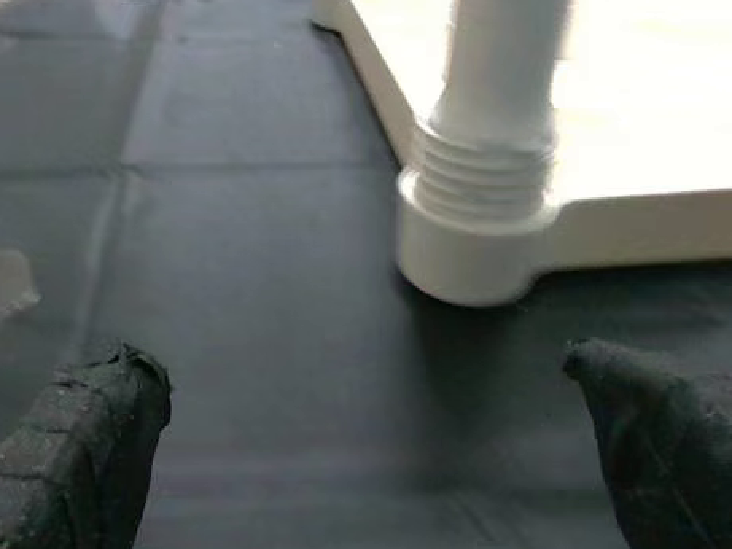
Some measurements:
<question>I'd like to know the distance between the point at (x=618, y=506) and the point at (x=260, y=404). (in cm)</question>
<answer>around 13.8 centimetres</answer>
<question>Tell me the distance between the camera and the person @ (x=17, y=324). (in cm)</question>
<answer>no person in view</answer>
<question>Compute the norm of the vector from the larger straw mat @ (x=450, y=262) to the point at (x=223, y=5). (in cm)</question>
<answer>larger straw mat not visible</answer>
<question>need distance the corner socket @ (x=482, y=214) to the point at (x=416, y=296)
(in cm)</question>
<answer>around 4.6 centimetres</answer>
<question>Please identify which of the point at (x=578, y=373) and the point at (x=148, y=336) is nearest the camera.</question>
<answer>the point at (x=578, y=373)</answer>
